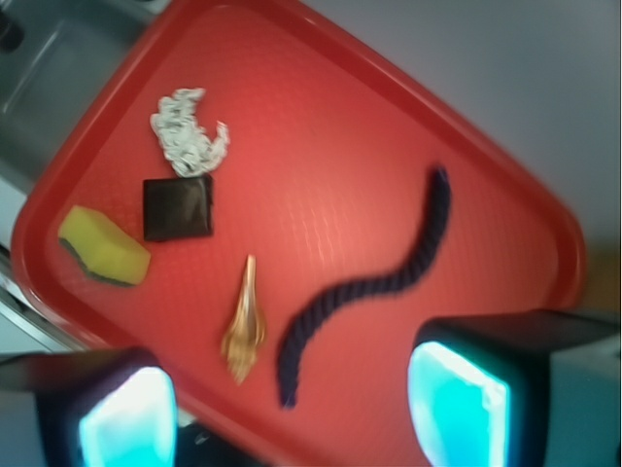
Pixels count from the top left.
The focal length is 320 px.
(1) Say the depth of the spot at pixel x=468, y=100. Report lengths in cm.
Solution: About 25.8 cm from the camera.
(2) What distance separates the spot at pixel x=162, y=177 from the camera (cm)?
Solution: Its depth is about 23.7 cm.
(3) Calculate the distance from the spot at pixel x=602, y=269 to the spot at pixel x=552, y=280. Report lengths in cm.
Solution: It comes to 4.3 cm.
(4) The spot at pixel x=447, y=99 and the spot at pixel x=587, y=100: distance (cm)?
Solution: ~15.9 cm
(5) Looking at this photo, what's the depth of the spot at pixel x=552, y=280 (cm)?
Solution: It's 26.8 cm away.
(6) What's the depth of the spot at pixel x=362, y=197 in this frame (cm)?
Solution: It's roughly 25.2 cm from the lens.
